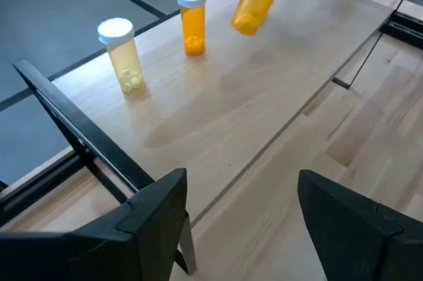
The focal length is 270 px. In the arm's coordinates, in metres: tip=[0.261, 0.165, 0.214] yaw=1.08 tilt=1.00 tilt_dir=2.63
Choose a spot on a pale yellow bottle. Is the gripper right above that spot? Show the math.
Pale yellow bottle: pixel (124, 54)
Spot straight below the gripper: (225, 278)
Offset right in the image ≈ -0.089 m
Offset up in the image ≈ 0.129 m
Image right, in the arm's axes = (cos(yaw), sin(yaw)) = (cos(1.08), sin(1.08)) = (0.471, 0.882)
Image up, in the arm's axes = (-sin(yaw), cos(yaw)) = (-0.882, 0.471)
Move = offset right · image right + offset up · image up = -0.089 · (0.471, 0.882) + 0.129 · (-0.882, 0.471) = (-0.156, -0.018) m
New position = tip + move = (0.261, 0.165) + (-0.156, -0.018) = (0.105, 0.147) m
Length of the move = √((-0.156)² + (-0.018)²) = 0.157 m
Lined up (within 0.02 m)? 0.157 ≥ 0.02, so no
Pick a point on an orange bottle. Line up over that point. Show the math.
Orange bottle: pixel (191, 21)
Spot straight below the gripper: (225, 278)
Offset right in the image ≈ -0.040 m
Offset up in the image ≈ 0.189 m
Image right, in the arm's axes = (cos(yaw), sin(yaw)) = (cos(1.08), sin(1.08)) = (0.471, 0.882)
Image up, in the arm's axes = (-sin(yaw), cos(yaw)) = (-0.882, 0.471)
Move = offset right · image right + offset up · image up = -0.040 · (0.471, 0.882) + 0.189 · (-0.882, 0.471) = (-0.186, 0.054) m
New position = tip + move = (0.261, 0.165) + (-0.186, 0.054) = (0.075, 0.219) m
Length of the move = √((-0.186)² + 0.054²) = 0.194 m
Lined up already (within 0.02 m)? 0.194 ≥ 0.02, so no
